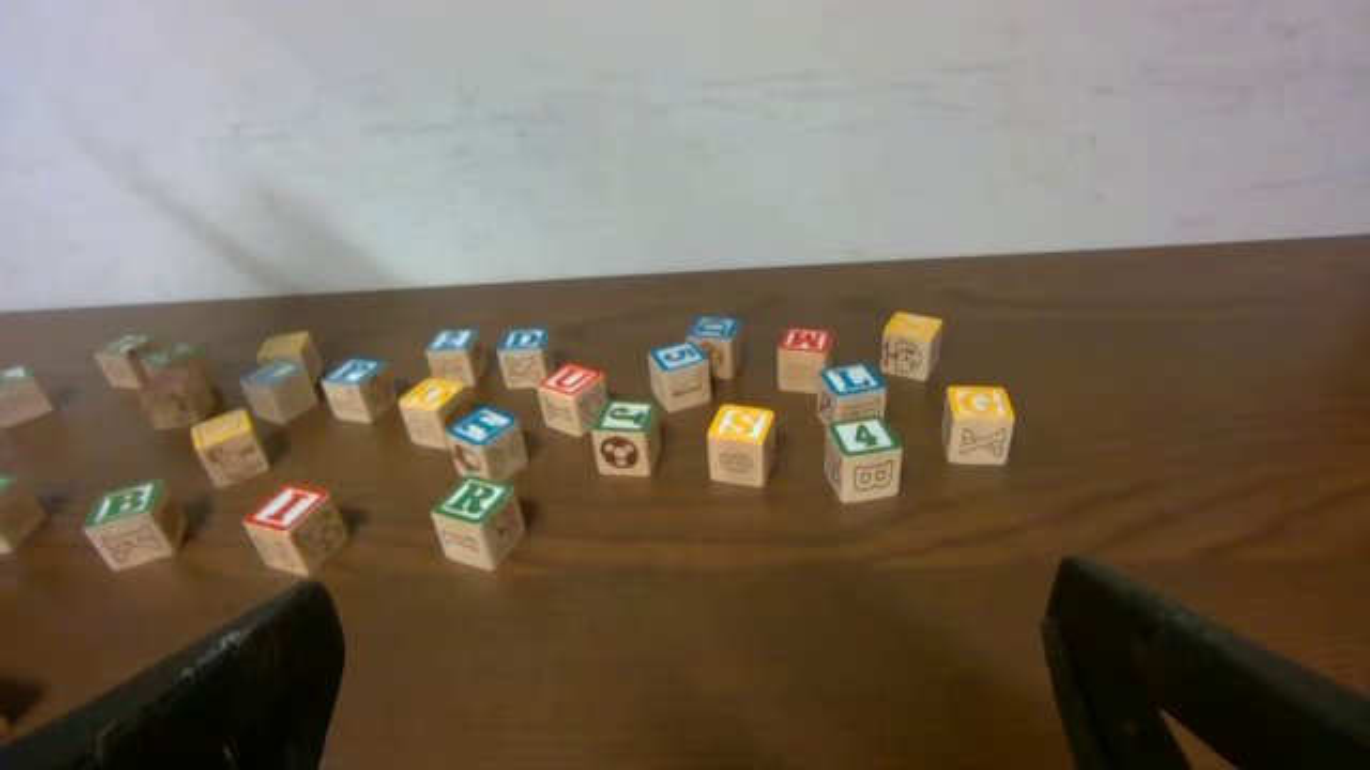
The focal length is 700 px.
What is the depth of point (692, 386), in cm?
42.8
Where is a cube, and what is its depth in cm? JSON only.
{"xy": [977, 416], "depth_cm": 35.5}
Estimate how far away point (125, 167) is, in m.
0.598
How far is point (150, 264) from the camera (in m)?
0.648
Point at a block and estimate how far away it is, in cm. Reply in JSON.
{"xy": [478, 516], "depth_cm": 32.0}
